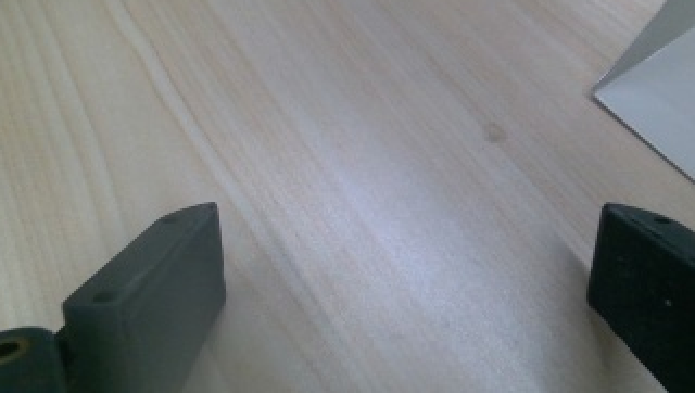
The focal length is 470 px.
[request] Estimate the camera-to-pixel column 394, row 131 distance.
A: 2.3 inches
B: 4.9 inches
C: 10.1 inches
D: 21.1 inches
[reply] B
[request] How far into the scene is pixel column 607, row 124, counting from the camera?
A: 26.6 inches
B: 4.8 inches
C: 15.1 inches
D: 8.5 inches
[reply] B
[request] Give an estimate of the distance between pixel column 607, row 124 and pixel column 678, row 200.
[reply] 1.0 inches.
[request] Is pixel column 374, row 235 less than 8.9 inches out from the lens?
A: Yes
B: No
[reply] A
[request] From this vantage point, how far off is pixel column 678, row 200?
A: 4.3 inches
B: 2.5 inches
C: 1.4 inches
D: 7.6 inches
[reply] A
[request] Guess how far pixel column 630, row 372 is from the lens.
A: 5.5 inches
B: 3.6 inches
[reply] B
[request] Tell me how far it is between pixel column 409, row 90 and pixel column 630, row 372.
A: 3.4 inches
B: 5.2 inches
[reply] A
